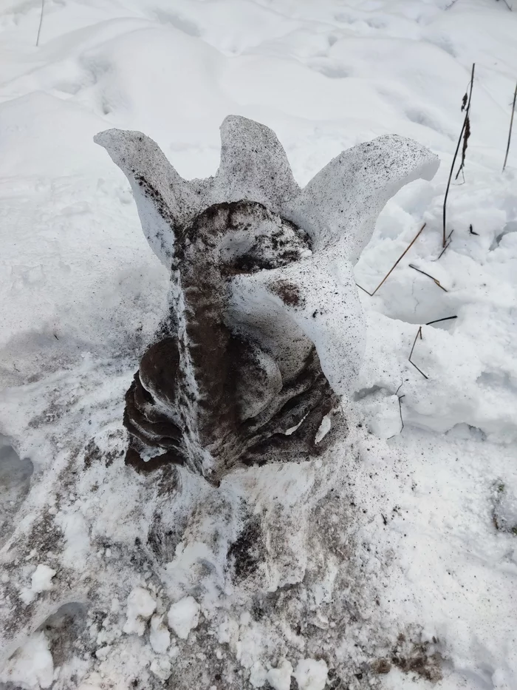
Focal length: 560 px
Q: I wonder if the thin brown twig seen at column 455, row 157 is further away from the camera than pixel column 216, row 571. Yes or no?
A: Yes
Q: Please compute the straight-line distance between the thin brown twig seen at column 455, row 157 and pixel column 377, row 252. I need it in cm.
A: 27.7 cm
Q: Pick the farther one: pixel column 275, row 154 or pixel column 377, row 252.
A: Pixel column 377, row 252
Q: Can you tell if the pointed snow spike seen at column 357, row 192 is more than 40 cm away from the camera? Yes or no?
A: Yes
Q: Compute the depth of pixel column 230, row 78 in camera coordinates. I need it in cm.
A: 176.7 cm
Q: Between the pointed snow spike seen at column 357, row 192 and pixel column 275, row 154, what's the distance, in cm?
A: 18.2 cm
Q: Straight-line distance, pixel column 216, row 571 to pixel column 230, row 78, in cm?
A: 145.6 cm
